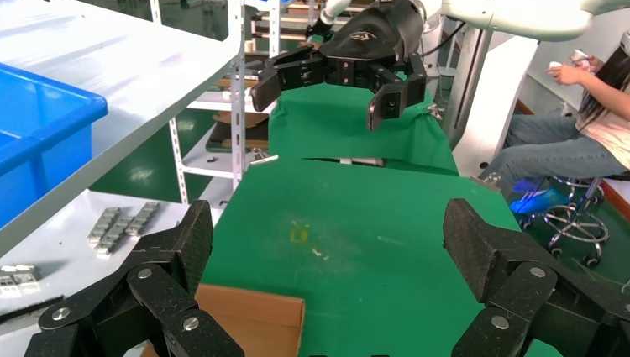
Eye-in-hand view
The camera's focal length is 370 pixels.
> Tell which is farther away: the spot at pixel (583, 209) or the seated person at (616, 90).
The spot at pixel (583, 209)
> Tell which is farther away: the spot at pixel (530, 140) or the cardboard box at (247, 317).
The spot at pixel (530, 140)
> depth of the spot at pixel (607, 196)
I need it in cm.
255.9 centimetres
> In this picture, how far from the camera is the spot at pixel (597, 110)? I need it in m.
1.726 metres
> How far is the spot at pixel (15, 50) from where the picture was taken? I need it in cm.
56.9 centimetres
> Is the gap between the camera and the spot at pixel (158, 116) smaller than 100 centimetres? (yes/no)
Yes
